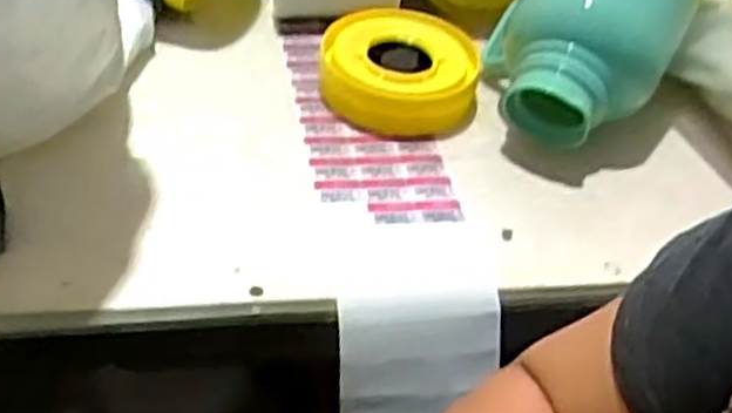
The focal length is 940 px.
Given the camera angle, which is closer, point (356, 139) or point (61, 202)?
point (61, 202)

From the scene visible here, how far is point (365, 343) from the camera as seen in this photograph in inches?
24.30

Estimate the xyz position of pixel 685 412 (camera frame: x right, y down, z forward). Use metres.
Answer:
(0.114, 0.074, 0.340)

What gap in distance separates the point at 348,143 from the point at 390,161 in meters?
0.037

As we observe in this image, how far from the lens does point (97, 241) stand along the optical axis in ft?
2.062

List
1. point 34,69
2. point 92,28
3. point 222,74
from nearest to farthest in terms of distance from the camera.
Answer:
point 34,69
point 92,28
point 222,74

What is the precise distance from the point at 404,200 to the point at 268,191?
10.1 cm

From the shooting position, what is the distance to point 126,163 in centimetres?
70.0

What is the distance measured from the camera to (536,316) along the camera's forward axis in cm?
66.6

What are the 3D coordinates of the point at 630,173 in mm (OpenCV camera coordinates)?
(208, -26, 747)

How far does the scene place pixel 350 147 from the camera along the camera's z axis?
2.432 ft

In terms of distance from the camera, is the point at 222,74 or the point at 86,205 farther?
the point at 222,74

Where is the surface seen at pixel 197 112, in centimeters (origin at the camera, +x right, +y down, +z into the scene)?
(-13.6, -7.7, 75.7)

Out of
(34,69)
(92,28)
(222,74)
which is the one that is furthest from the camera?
(222,74)

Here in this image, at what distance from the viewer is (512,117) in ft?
2.419

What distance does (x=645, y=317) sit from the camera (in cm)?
36.4

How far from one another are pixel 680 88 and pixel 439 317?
0.328 metres

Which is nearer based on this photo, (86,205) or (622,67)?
(86,205)

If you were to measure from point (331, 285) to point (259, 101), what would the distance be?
0.741 feet

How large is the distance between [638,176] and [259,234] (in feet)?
0.999

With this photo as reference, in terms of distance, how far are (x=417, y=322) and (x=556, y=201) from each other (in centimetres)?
16.8

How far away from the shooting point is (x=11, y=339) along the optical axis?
58.7 cm

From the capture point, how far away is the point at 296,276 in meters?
0.619
